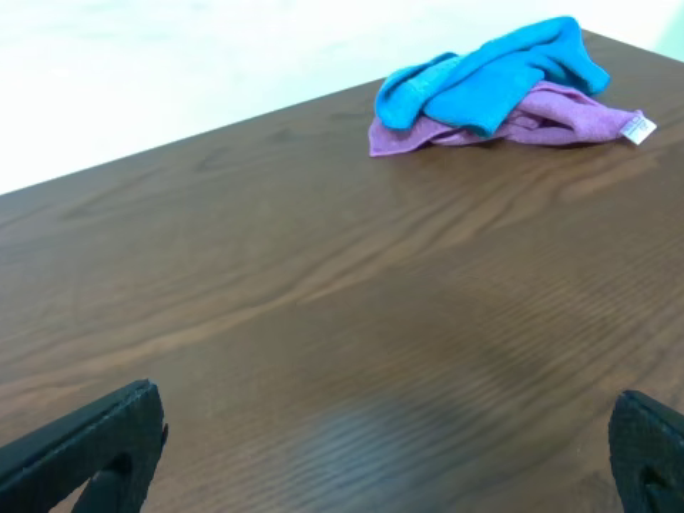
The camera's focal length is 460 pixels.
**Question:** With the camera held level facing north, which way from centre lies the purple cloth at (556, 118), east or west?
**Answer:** East.

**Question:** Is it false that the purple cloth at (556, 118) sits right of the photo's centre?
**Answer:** No.

